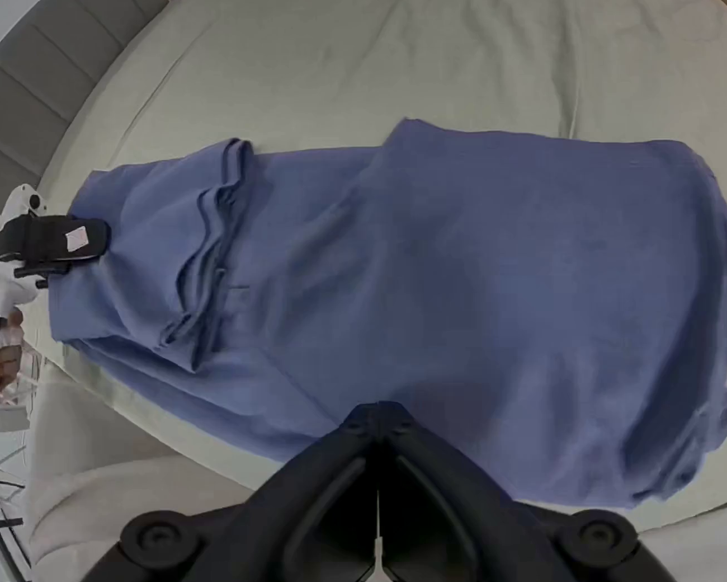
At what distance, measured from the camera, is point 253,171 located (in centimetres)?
19.1

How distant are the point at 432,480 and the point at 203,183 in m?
0.201

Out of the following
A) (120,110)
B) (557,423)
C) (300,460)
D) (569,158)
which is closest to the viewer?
(300,460)

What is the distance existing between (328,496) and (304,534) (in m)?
0.013

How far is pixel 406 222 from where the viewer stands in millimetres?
152

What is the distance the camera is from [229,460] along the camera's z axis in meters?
0.159

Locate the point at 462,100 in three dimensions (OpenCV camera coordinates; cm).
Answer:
(6.2, -12.1, 17.2)

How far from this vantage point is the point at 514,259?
0.132m

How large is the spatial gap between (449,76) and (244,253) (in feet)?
0.587

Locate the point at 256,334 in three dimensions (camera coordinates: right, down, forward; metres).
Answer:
(-0.056, 0.023, 0.160)

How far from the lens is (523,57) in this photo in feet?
0.548

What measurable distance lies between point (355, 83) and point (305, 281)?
15.6 cm

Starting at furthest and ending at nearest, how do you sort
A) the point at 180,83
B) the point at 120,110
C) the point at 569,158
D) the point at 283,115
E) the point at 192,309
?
the point at 120,110 > the point at 180,83 > the point at 283,115 > the point at 192,309 > the point at 569,158

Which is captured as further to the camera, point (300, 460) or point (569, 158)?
point (569, 158)

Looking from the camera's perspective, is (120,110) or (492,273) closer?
(492,273)

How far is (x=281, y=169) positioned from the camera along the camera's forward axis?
0.187 m

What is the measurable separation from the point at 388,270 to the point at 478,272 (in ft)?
0.137

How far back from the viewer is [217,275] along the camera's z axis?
0.175 metres

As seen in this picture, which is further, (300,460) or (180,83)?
(180,83)

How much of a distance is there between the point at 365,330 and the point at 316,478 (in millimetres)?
84

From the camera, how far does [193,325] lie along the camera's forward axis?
0.164m

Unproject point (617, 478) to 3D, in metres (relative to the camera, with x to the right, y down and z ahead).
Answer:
(0.113, 0.087, 0.097)

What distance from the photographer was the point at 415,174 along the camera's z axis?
6.10 inches
